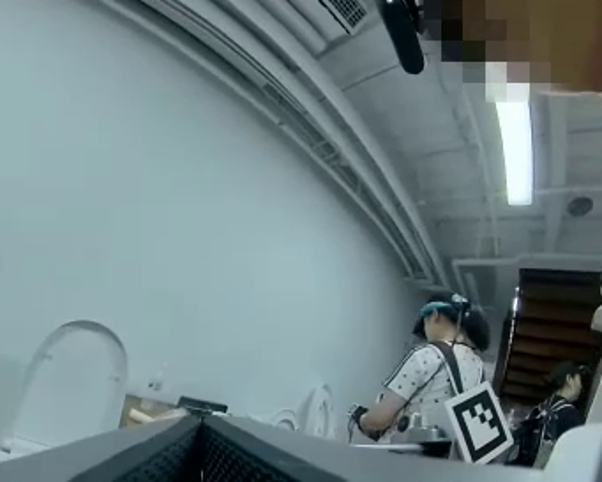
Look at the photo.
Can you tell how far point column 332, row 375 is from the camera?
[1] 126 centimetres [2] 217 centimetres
2
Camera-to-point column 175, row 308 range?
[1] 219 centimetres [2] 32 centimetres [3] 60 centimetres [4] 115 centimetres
4
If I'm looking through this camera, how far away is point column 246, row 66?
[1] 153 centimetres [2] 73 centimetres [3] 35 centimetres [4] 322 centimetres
1
